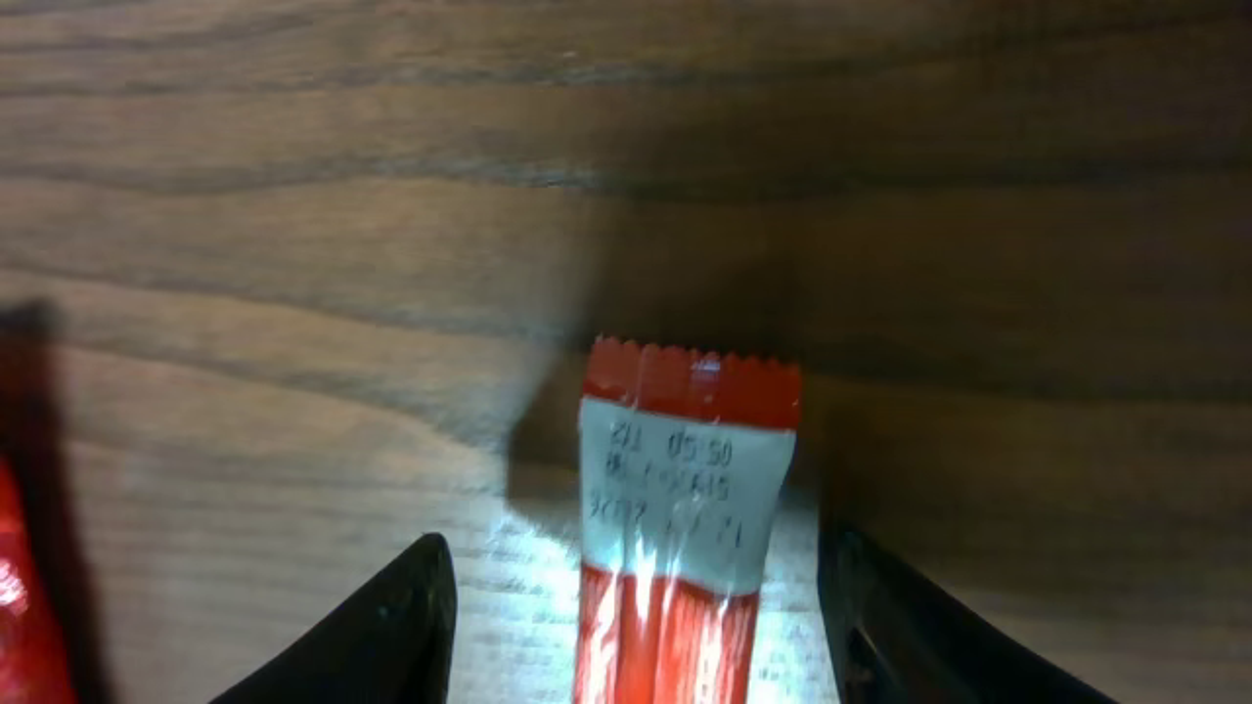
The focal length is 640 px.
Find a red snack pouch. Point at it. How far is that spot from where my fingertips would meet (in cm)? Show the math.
Where the fingertips would meet: at (619, 582), depth ≈ 9.5 cm
Red snack pouch: at (689, 419), depth ≈ 8.7 cm
Ahead = object depth − fingertip depth = 8.7 − 9.5 = -0.8 cm
Right of the fingertips ≈ 1.0 cm
Down from the fingertips ≈ -2.5 cm
Straight-line distance = √(ahead² + right² + down²) = √((-0.8)² + 1.0² + (-2.5)²) = 2.8 cm
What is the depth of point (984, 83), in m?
0.083
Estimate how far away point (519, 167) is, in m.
0.099
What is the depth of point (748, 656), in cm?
9.3
